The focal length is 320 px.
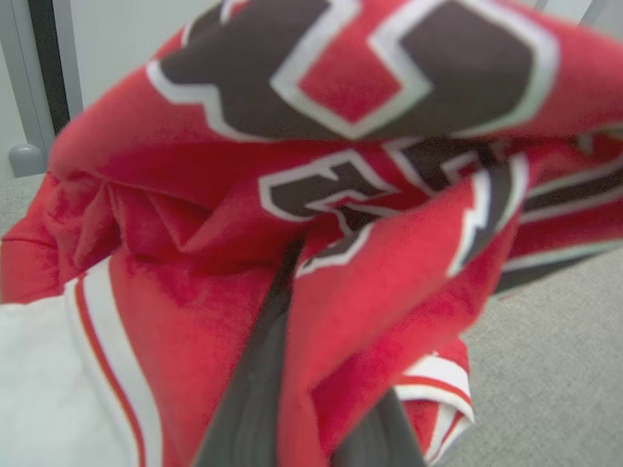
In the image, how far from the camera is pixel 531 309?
20.3cm

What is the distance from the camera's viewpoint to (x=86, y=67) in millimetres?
401

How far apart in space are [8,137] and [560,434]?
614mm

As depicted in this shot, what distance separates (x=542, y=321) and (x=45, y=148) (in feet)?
1.96

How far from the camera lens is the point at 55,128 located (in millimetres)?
428

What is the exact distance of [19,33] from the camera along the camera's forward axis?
345 mm

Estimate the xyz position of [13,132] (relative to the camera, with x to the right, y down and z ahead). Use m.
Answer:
(-0.388, -0.132, 0.399)

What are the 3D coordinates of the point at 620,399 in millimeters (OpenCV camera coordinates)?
(170, 91, 165)

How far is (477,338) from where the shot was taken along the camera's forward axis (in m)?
0.18

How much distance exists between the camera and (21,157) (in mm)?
416

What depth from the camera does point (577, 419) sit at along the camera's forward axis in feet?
0.49

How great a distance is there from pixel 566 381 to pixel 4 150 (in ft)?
2.04

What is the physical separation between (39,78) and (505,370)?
0.56 m

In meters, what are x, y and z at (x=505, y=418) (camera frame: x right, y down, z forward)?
(0.090, 0.086, 0.144)

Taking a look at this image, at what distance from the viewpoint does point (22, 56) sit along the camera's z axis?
0.36 metres

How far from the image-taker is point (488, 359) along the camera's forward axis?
167 mm
